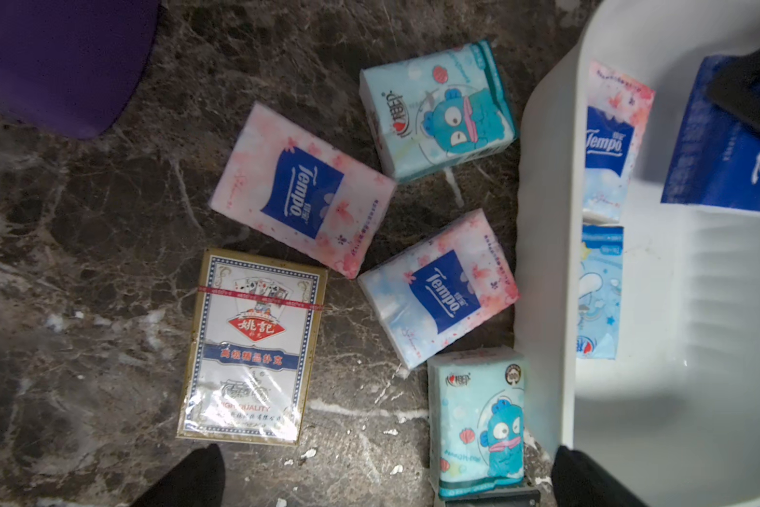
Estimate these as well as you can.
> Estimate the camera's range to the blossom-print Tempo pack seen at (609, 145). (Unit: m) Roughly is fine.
0.18 metres.
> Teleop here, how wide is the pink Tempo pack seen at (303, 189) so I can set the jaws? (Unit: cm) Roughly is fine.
5 centimetres.
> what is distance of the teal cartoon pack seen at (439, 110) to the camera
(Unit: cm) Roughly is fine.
16 centimetres.
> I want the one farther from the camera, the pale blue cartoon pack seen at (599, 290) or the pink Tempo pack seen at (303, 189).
The pale blue cartoon pack.
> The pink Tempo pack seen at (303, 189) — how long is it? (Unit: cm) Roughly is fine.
7 centimetres.
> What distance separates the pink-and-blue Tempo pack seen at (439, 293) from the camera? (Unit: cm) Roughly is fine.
17 centimetres.
